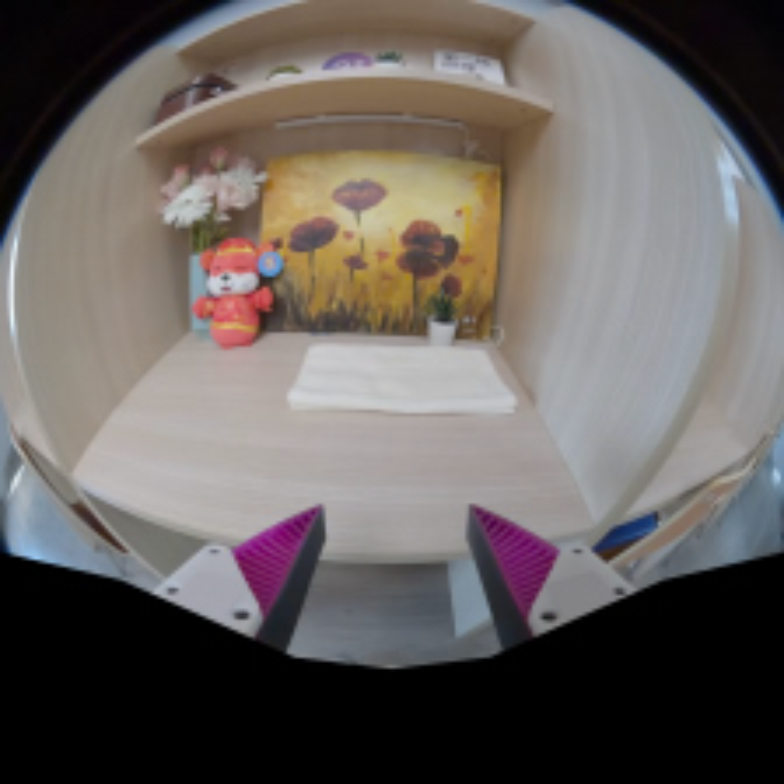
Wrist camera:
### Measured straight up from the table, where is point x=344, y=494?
roughly 0.0 centimetres

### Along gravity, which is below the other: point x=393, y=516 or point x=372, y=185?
point x=393, y=516

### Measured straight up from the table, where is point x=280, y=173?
roughly 35.1 centimetres

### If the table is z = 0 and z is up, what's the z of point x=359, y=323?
roughly 2.7 centimetres

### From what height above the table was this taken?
roughly 27.4 centimetres

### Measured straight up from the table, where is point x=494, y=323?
roughly 4.5 centimetres

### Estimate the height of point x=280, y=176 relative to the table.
roughly 34.4 centimetres

